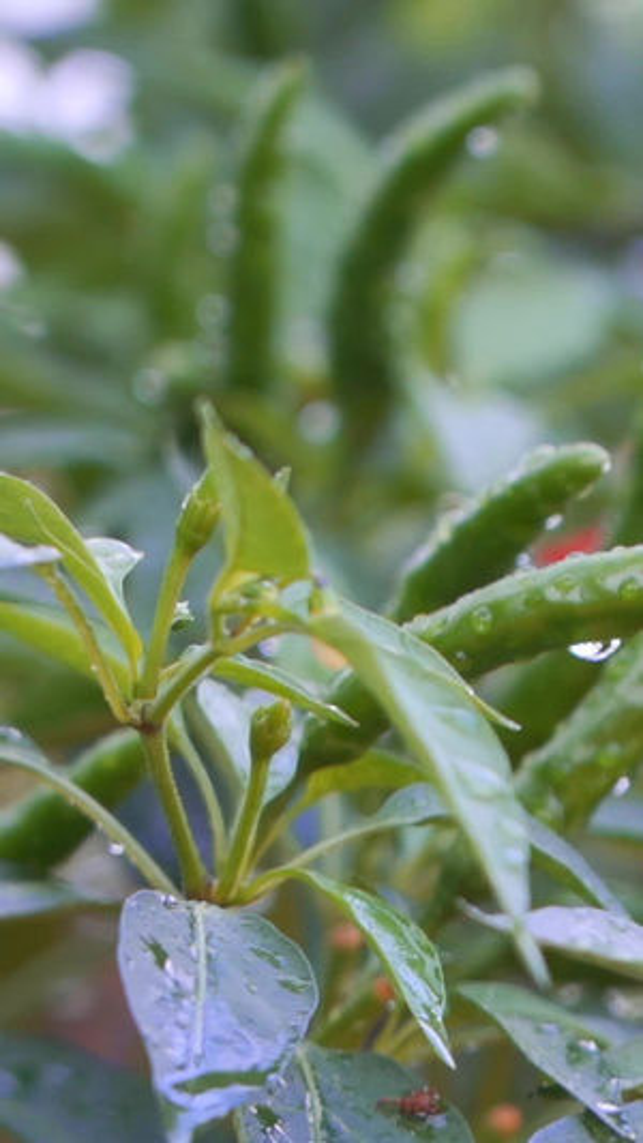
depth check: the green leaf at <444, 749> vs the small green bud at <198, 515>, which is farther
The small green bud, I'd say.
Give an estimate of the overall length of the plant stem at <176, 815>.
Around 1.8 cm, longest side.
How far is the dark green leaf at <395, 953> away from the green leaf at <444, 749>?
Approximately 3.8 cm.
